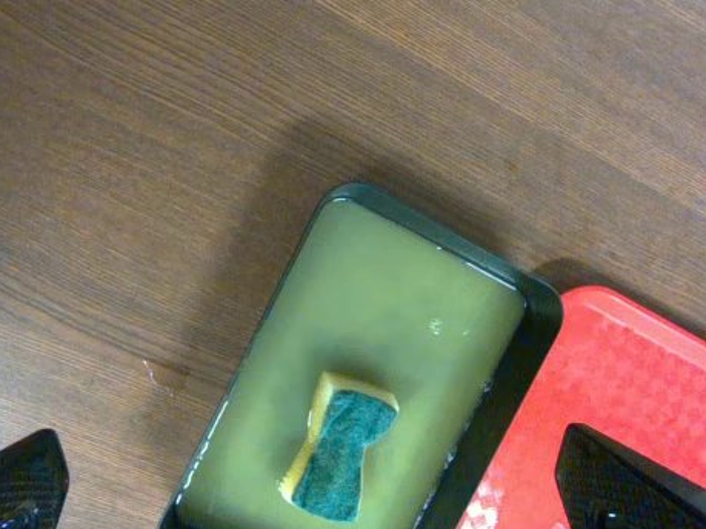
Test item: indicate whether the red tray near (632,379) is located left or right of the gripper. right
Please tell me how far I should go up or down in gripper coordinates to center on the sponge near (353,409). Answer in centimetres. down by 15.4 cm
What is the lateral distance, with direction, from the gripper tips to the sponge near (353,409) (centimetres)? right by 2.5 cm
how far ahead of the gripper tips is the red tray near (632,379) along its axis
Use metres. about 0.250 m
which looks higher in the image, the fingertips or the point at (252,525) the fingertips
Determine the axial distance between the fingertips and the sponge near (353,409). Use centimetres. about 19.1 cm
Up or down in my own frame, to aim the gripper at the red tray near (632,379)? down
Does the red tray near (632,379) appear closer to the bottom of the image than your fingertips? no
